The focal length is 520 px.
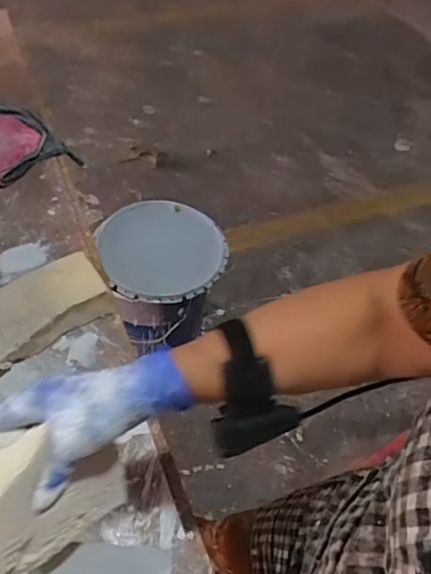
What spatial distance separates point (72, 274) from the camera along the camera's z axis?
632 mm

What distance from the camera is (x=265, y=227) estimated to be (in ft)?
5.270

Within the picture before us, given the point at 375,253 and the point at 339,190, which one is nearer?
the point at 375,253

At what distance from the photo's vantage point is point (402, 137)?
1851mm

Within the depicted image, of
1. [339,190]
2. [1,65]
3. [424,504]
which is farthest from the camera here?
[339,190]

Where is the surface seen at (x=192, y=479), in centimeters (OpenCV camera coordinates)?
(-5.7, 46.6, 123.1)

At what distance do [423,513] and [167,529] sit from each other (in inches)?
12.98

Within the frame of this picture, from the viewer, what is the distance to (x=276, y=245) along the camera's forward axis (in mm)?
1561

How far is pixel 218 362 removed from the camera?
375mm

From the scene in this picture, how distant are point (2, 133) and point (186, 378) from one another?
648 millimetres

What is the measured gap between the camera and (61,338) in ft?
2.058

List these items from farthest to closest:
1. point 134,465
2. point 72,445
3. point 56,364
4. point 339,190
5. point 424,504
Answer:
point 339,190, point 56,364, point 134,465, point 72,445, point 424,504

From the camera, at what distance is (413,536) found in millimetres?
243

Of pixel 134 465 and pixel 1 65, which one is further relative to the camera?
pixel 1 65

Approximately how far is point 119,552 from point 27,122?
69.6 cm

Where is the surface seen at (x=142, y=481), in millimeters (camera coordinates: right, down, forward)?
(-77, 207, 534)

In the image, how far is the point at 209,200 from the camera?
1.837 meters

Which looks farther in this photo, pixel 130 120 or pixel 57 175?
pixel 130 120

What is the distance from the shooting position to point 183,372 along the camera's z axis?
14.57 inches

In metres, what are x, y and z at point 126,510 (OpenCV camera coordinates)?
(-0.091, 0.230, 0.515)

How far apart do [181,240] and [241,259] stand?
37.7 cm

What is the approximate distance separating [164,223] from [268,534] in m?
0.772

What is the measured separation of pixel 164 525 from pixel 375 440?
885mm
